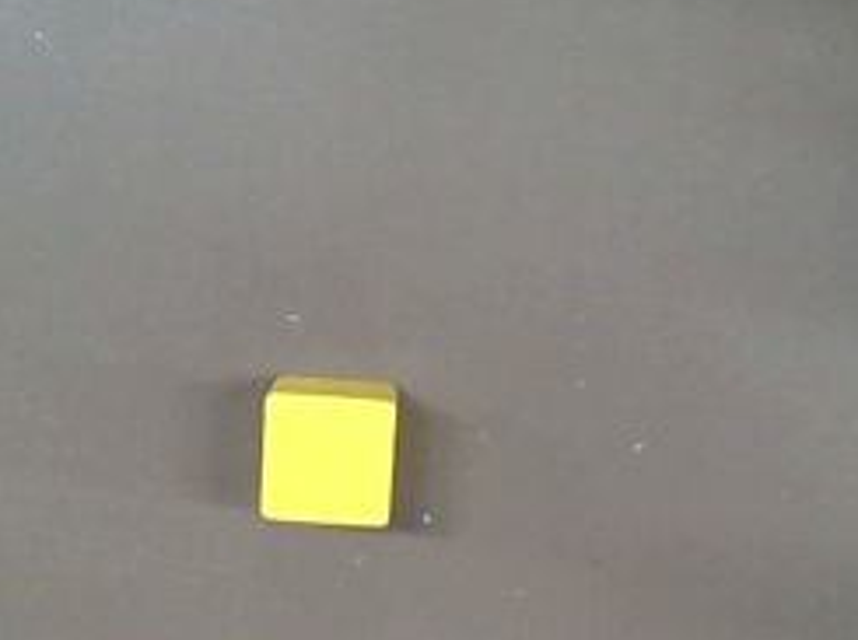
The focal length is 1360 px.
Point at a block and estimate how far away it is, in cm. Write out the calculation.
Location: (323, 456)
Opposite edges: (325, 525), (334, 378)
Size in pixels = sqrt((334 - 325)^2 + (525 - 378)^2) = 147 px
True size ≈ 5.7 cm
Distance from the camera = focal length * true size / size in pixels = 1360 * 5.7 / 147 = 52.7 cm
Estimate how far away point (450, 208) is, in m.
0.545
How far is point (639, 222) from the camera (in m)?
0.544
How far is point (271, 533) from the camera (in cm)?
57.6
